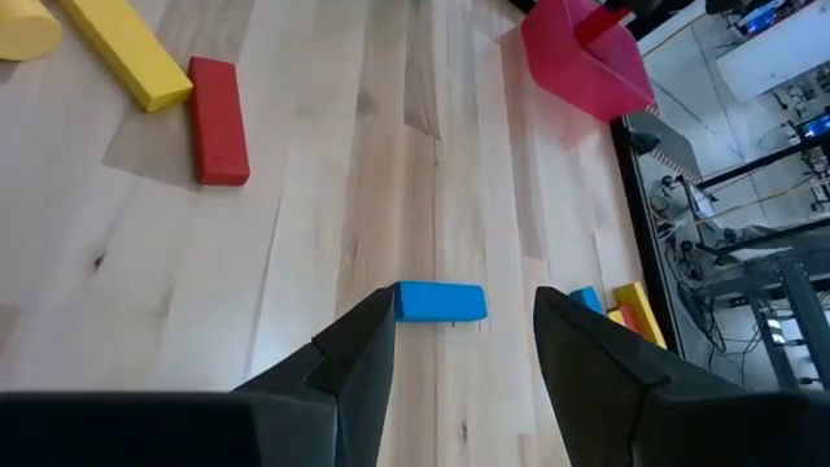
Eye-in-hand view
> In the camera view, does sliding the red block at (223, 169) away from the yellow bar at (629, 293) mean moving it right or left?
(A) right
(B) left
(B)
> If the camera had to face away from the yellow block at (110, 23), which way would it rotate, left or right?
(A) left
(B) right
(B)
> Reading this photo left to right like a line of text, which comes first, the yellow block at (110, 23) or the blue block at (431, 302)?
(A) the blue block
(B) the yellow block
(B)
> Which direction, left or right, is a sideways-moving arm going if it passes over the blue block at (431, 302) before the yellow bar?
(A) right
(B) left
(A)
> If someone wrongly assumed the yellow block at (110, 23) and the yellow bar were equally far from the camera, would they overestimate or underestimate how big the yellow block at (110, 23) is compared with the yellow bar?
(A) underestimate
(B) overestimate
(B)
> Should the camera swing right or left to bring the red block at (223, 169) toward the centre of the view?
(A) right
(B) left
(B)
